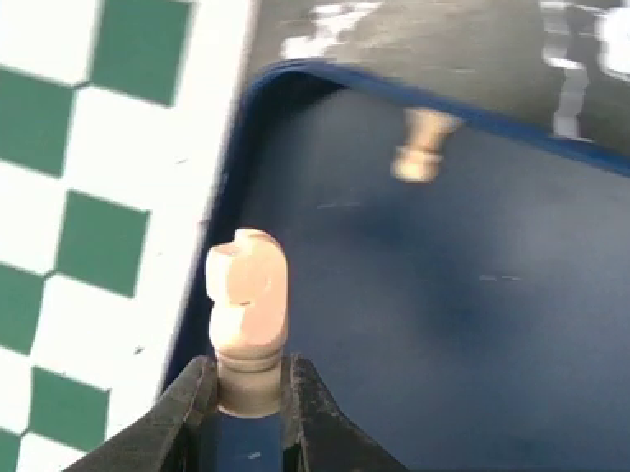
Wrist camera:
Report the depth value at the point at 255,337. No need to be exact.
I'd estimate 14 cm.
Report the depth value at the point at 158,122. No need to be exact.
I'd estimate 25 cm.
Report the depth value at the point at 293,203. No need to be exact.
I'd estimate 25 cm.
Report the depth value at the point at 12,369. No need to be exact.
I'd estimate 29 cm.
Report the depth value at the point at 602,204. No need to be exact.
I'd estimate 23 cm.
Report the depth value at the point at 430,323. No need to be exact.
I'd estimate 25 cm.
